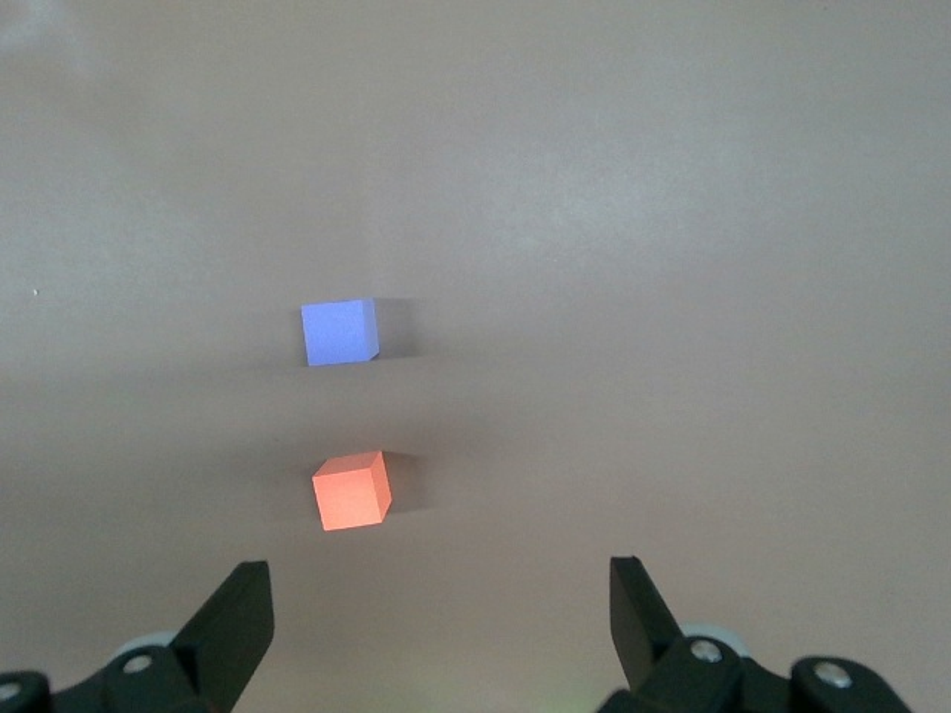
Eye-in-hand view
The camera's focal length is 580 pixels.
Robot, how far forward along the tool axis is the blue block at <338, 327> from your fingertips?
0.407m
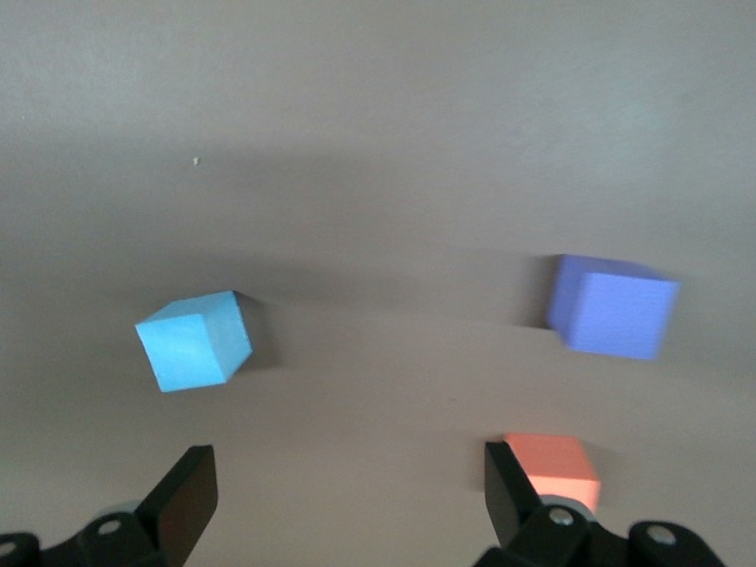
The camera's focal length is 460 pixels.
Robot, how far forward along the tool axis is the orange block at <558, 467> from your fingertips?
0.210m
